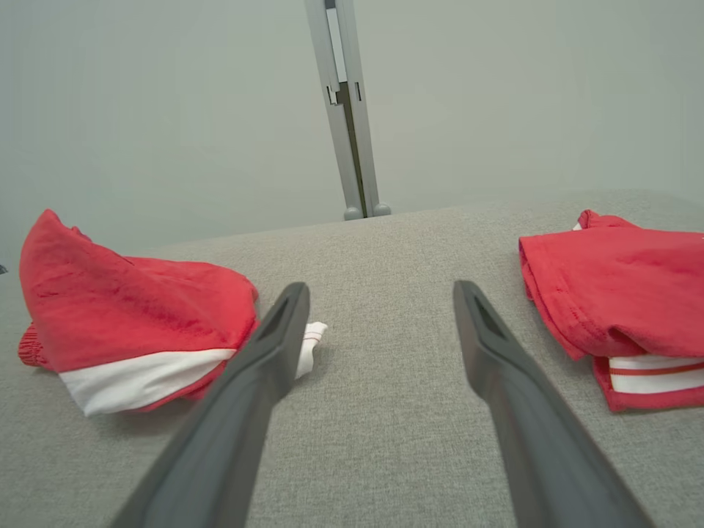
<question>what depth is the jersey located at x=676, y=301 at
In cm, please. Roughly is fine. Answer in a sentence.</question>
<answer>The jersey located at x=676, y=301 is at a depth of 21 centimeters.</answer>
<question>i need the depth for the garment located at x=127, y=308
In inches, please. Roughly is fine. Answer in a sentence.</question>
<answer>Relative to the camera, the garment located at x=127, y=308 sits at a depth of 9 inches.</answer>
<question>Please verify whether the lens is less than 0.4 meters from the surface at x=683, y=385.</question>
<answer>yes</answer>
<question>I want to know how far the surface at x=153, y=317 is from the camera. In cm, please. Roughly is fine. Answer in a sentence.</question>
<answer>Looking through the camera, the surface at x=153, y=317 is about 24 centimeters away.</answer>
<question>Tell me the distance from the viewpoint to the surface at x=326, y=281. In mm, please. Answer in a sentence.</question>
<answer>Measured from the camera, the surface at x=326, y=281 is 347 millimeters away.</answer>
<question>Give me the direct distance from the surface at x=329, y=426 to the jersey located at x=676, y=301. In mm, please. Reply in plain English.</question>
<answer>Straight-line distance, the surface at x=329, y=426 to the jersey located at x=676, y=301: 226 millimeters.</answer>
